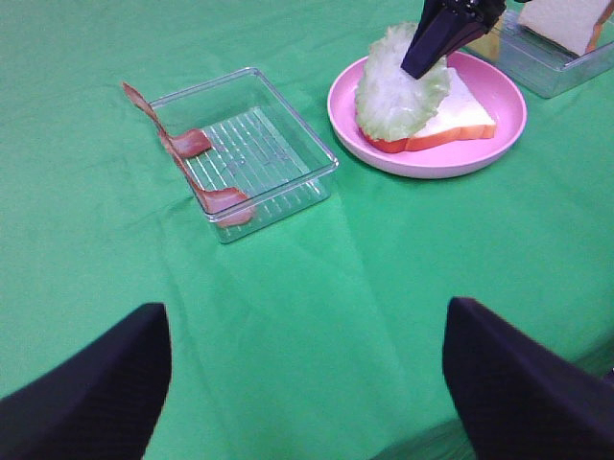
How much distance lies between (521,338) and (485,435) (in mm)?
23

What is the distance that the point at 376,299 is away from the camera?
400 mm

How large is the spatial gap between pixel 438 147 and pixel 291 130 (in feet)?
0.524

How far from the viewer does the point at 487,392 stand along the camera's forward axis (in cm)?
9.7

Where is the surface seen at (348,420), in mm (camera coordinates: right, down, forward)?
(31, 151, 340)

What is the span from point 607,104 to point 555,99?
2.17 inches

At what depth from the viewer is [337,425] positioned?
1.108 feet

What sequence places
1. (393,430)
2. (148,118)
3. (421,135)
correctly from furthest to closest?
(148,118)
(421,135)
(393,430)

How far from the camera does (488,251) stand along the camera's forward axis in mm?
426

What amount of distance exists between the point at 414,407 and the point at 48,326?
30.3cm

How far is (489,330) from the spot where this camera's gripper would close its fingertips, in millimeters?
45

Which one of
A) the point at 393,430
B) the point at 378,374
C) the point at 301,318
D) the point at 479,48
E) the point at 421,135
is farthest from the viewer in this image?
the point at 479,48

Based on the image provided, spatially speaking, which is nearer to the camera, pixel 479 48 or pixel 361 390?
pixel 361 390

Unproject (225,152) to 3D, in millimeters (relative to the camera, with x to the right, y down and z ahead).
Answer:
(-88, -63, 529)

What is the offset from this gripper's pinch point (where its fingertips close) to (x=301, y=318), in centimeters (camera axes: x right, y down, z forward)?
(-0.3, 5.9, 27.2)

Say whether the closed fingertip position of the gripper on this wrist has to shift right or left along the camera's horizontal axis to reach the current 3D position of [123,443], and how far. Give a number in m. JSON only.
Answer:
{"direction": "left", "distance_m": 0.035}

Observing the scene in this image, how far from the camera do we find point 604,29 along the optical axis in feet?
2.048

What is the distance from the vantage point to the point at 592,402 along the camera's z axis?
7.3 centimetres

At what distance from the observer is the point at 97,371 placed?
0.084m

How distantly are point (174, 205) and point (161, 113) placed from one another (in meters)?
0.114

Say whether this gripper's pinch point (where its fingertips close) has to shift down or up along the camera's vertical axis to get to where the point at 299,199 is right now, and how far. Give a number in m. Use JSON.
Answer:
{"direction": "up", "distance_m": 0.041}

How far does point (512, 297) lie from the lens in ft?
1.299

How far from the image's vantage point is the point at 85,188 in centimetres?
50.4

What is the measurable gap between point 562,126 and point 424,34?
0.683ft

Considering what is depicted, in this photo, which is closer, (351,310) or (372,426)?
(372,426)

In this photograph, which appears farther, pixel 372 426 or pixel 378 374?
pixel 378 374

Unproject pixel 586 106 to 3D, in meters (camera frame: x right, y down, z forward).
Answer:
(0.321, -0.117, 0.544)
